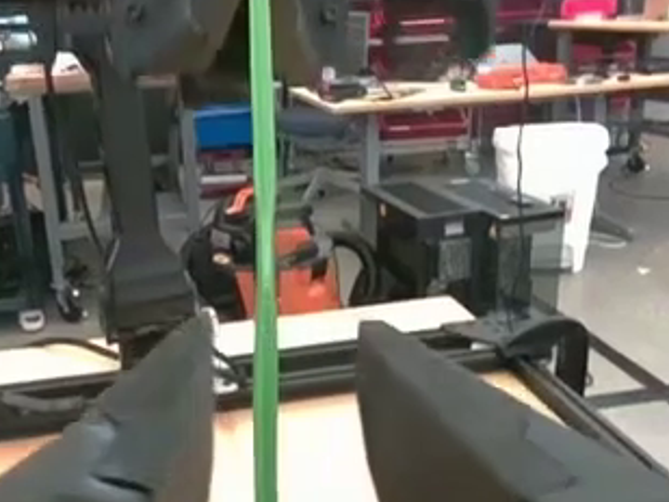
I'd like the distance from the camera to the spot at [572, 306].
2.84 meters
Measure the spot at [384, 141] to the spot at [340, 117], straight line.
0.37 meters
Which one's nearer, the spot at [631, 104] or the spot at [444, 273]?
the spot at [444, 273]
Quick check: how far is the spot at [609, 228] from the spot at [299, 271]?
2.06 meters
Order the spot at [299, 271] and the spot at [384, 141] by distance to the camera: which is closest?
the spot at [299, 271]
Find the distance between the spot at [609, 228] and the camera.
3.62 meters
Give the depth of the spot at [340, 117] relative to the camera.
3.35 meters
